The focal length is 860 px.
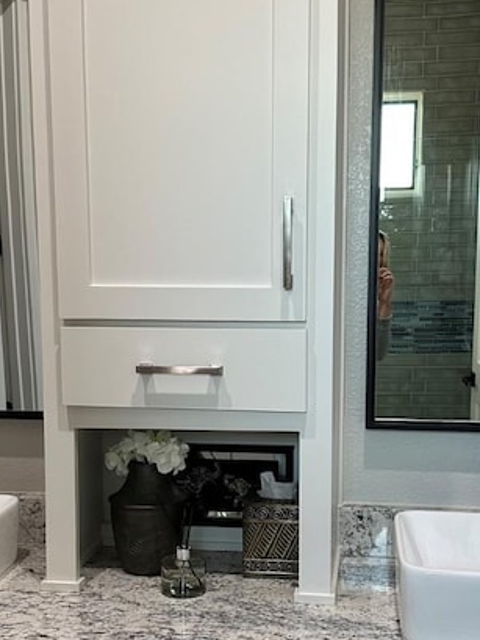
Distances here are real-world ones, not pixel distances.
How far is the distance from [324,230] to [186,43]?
39cm

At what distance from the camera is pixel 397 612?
4.80 ft

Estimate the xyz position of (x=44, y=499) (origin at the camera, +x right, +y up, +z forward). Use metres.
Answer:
(-0.41, -0.38, 1.78)

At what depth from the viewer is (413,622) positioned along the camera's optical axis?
4.31ft

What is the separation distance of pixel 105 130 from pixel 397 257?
0.62 metres

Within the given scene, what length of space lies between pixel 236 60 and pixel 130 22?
0.63ft

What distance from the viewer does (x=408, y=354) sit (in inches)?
68.0

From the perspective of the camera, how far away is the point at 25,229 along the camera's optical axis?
179 centimetres

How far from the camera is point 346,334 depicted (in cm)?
175

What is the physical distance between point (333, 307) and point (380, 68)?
1.70 feet

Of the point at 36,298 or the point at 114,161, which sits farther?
the point at 36,298

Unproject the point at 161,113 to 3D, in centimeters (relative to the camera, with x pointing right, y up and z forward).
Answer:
(-13, 35, 149)

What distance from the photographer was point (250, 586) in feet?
5.23

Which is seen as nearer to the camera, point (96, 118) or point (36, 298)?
point (96, 118)

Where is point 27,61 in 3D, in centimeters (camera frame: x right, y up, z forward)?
(-42, 51, 174)

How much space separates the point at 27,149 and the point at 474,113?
2.90 feet

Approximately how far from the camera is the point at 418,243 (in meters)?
1.71

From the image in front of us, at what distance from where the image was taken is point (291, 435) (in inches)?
68.7

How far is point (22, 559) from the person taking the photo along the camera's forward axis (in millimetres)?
1762

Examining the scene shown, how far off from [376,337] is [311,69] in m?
0.54
